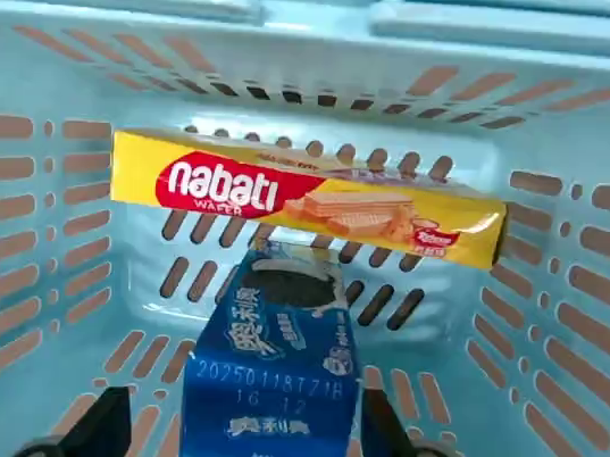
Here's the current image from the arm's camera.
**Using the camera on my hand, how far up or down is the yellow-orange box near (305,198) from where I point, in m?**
Up by 0.071 m.

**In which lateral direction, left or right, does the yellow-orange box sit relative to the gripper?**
Right.

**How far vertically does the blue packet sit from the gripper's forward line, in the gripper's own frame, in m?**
Up by 0.009 m.

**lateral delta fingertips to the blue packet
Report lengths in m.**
Right by 0.009 m.

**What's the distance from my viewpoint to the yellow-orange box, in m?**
Around 0.213 m.

